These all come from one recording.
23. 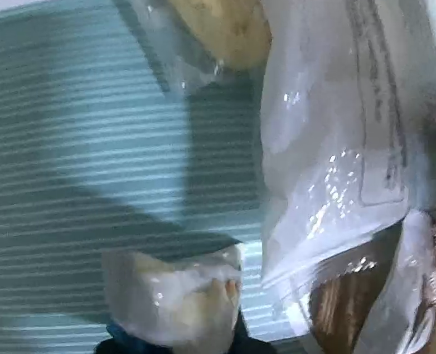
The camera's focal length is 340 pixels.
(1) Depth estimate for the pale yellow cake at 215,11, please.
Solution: 12.4 cm
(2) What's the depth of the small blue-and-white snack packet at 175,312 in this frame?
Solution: 8.1 cm
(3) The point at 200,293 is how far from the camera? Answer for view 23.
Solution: 8.5 cm
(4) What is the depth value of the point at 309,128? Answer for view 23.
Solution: 9.1 cm
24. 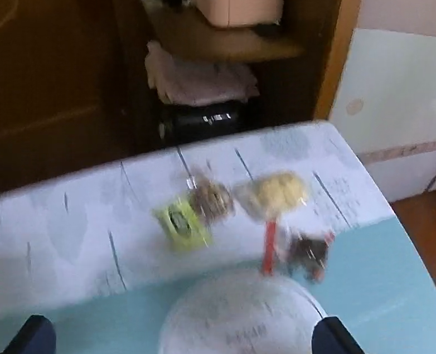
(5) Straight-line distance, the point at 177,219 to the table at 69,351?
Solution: 21.1 cm
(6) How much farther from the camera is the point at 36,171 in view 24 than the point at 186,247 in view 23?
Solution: 131.2 cm
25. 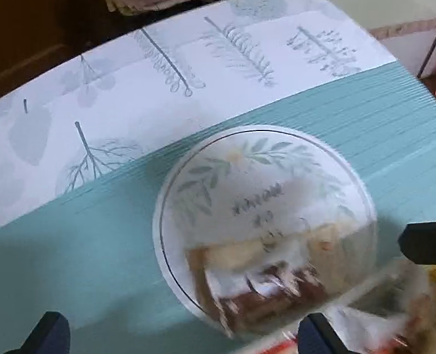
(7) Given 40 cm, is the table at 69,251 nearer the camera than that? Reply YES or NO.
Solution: YES
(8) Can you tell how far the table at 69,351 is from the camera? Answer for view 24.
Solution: 32.7 cm
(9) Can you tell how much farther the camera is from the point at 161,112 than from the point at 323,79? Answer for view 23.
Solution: 4.1 cm
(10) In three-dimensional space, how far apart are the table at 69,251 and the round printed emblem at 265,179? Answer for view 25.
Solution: 19.4 cm
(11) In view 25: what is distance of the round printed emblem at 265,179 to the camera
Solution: 31.8 cm
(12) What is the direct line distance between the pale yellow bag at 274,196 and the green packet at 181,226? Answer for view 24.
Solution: 12.5 cm
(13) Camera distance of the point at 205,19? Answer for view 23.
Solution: 12.9 cm
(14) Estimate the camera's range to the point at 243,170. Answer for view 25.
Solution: 32.4 cm
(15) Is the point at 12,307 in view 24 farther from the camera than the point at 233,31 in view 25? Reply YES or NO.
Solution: NO
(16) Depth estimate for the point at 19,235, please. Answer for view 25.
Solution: 29.8 cm
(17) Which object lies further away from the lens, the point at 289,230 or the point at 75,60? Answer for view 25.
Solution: the point at 75,60
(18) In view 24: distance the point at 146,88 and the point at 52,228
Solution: 95.3 cm
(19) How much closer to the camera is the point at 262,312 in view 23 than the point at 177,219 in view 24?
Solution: 30.3 cm
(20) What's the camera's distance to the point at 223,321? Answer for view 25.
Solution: 23.9 cm
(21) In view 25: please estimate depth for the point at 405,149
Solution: 33.4 cm
